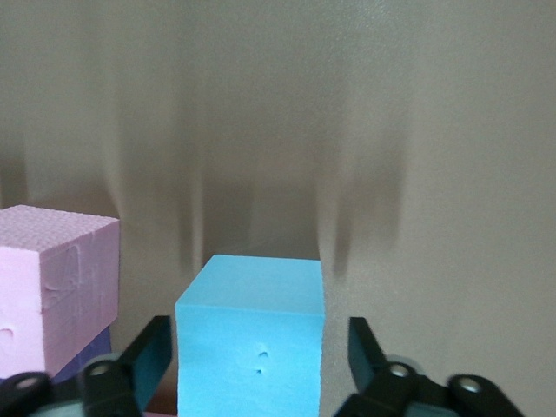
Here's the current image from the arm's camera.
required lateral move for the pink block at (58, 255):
Left
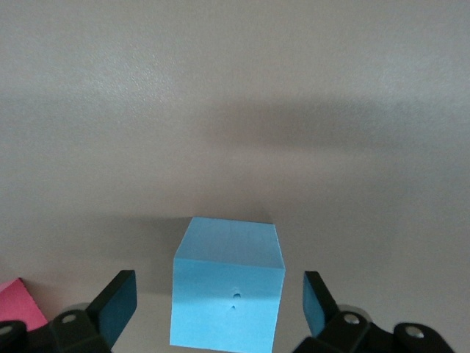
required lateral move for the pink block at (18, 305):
Left
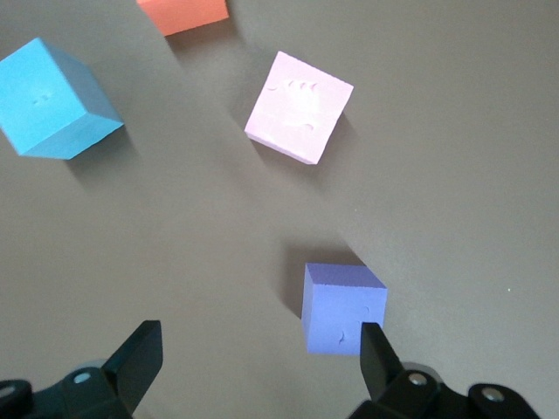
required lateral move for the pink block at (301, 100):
Right
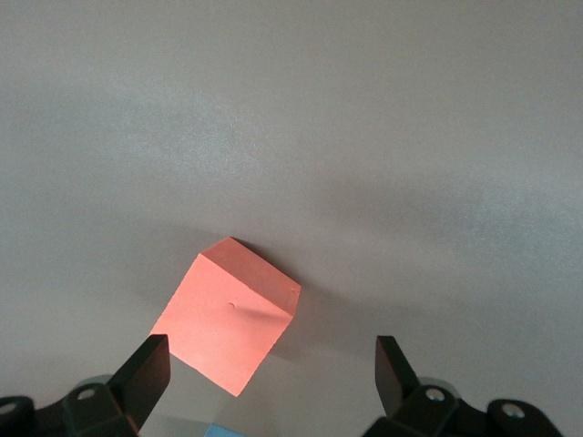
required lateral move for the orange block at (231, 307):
Left
